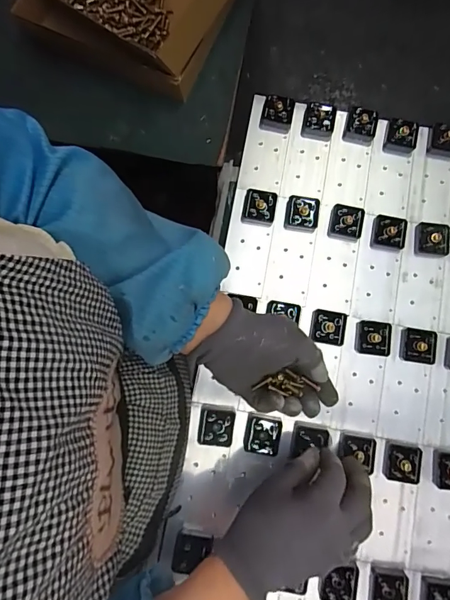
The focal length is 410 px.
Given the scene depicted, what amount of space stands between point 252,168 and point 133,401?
0.929ft

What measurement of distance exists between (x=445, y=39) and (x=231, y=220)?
0.353 meters

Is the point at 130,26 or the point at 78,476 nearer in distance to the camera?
the point at 78,476

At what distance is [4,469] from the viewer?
0.192m

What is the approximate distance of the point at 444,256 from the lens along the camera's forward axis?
0.440 m

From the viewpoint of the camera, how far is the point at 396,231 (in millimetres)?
438

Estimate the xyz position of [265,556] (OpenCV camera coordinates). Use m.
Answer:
(0.034, 0.201, 0.349)

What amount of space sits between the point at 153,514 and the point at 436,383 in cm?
31.1

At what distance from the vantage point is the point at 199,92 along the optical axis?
499mm

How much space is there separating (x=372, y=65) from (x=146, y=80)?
11.26 inches

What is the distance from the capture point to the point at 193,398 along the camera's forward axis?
1.499ft

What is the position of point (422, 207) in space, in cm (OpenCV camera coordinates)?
(23.4, -11.0, 45.6)

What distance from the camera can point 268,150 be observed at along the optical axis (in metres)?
0.473

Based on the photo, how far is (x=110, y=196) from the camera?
32.3 cm

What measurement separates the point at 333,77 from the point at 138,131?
25.8 centimetres

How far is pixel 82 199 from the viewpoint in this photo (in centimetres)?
30.3

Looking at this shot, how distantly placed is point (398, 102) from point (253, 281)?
31.3 centimetres

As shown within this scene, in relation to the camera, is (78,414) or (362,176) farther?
(362,176)

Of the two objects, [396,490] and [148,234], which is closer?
[148,234]

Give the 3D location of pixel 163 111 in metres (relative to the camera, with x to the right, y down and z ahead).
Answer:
(-0.075, -0.237, 0.500)

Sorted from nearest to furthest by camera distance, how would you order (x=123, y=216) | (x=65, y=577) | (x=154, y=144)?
(x=65, y=577) < (x=123, y=216) < (x=154, y=144)

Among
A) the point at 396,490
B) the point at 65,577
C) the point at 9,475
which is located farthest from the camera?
the point at 396,490

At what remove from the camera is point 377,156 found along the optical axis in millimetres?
469
